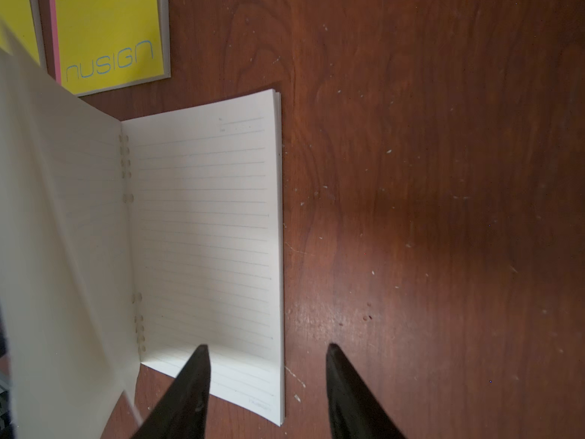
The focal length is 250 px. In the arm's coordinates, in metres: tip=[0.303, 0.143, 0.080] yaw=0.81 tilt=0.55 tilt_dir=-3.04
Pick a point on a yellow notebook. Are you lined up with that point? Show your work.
Yellow notebook: pixel (110, 32)
Going straight down, the gripper lands at: (322, 294)
Error right in the picture ≈ -0.178 m
Error up in the picture ≈ 0.178 m
Picture right, in the arm's axes = (cos(yaw), sin(yaw)) = (cos(0.81), sin(0.81)) = (0.689, 0.724)
Picture up, in the arm's axes = (-sin(yaw), cos(yaw)) = (-0.724, 0.689)
Move = error right × picture right + error up × picture up = -0.178 × (0.689, 0.724) + 0.178 × (-0.724, 0.689) = (-0.252, -0.006) m
Target = tip + move = (0.303, 0.143) + (-0.252, -0.006) = (0.051, 0.137) m
Length of the move = √((-0.252)² + (-0.006)²) = 0.252 m
Lined up (within 0.02 m)? 0.252 ≥ 0.02, so no
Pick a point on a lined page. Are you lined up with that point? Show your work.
Lined page: pixel (203, 152)
Going straight down, the gripper lands at: (322, 294)
Error right in the picture ≈ -0.087 m
Error up in the picture ≈ 0.084 m
Picture right, in the arm's axes = (cos(yaw), sin(yaw)) = (cos(0.81), sin(0.81)) = (0.689, 0.724)
Picture up, in the arm's axes = (-sin(yaw), cos(yaw)) = (-0.724, 0.689)
Move = error right × picture right + error up × picture up = -0.087 × (0.689, 0.724) + 0.084 × (-0.724, 0.689) = (-0.121, -0.005) m
Target = tip + move = (0.303, 0.143) + (-0.121, -0.005) = (0.182, 0.138) m
Length of the move = √((-0.121)² + (-0.005)²) = 0.121 m
Lined up (within 0.02 m)? 0.121 ≥ 0.02, so no
